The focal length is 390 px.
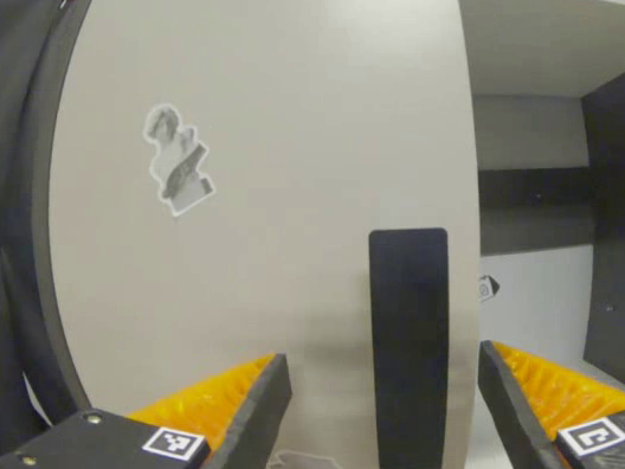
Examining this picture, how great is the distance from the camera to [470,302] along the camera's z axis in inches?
6.60

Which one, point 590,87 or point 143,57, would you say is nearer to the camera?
point 143,57

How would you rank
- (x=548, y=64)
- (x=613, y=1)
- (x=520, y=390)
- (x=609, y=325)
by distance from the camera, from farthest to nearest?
1. (x=609, y=325)
2. (x=548, y=64)
3. (x=613, y=1)
4. (x=520, y=390)

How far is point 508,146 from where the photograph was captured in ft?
1.305

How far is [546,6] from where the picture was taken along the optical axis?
161 millimetres

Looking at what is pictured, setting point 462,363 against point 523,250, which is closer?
point 462,363

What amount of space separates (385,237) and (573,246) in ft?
1.315

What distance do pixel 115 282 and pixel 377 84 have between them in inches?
7.94

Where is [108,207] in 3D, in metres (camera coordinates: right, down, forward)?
(-0.127, -0.012, 0.211)

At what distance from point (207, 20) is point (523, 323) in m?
0.500

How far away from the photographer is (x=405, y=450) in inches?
5.83

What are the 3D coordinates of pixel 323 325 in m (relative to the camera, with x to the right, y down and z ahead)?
(0.004, 0.052, 0.187)

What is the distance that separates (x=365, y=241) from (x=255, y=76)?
0.114m

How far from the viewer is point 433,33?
0.165 m

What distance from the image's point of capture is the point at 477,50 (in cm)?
25.5

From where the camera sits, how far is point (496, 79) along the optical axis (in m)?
0.330

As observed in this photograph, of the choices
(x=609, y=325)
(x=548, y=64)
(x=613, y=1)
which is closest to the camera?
(x=613, y=1)

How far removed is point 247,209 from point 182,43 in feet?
0.405

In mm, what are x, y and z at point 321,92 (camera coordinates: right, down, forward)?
(3, -80, 179)

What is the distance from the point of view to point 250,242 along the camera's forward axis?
192 millimetres

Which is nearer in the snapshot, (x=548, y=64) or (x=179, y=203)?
(x=179, y=203)

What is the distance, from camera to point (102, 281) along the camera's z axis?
0.711 feet

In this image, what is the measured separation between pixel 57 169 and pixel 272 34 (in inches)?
7.09
